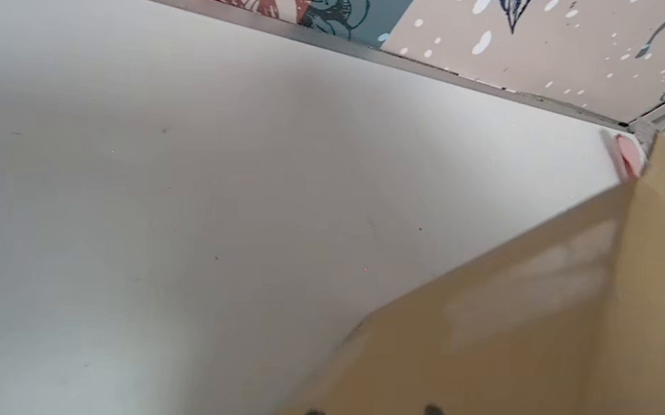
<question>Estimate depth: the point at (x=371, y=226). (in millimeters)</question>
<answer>Approx. 311 millimeters.</answer>
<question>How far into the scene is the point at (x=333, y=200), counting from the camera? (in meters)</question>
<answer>Approx. 0.301 meters.</answer>
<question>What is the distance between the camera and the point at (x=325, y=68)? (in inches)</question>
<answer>Approx. 13.6 inches.</answer>
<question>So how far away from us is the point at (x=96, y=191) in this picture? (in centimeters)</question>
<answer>Approx. 22.4 centimeters.</answer>
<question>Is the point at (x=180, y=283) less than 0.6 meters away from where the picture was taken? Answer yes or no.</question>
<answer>Yes.</answer>
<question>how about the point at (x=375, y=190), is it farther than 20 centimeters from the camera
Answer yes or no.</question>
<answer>Yes.</answer>
